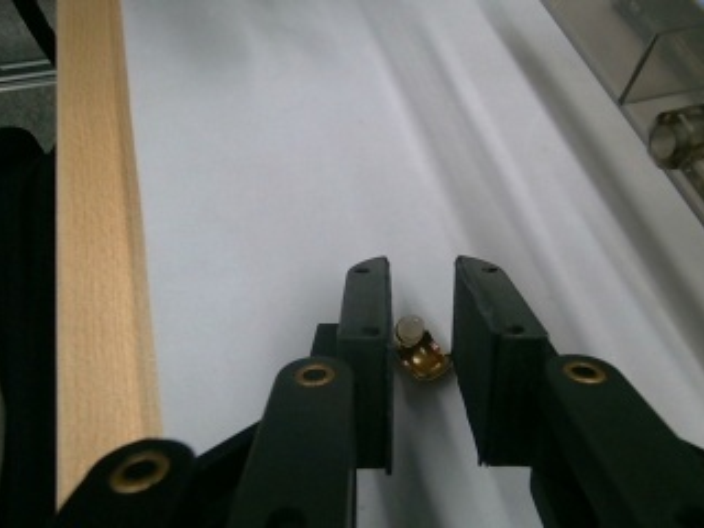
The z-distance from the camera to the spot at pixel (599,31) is 17.3 cm.
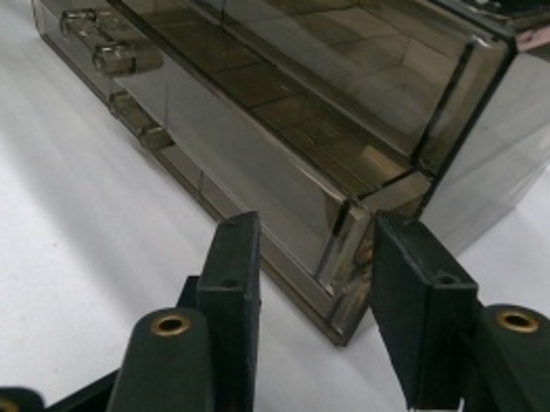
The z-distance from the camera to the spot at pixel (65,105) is 21.5 cm.
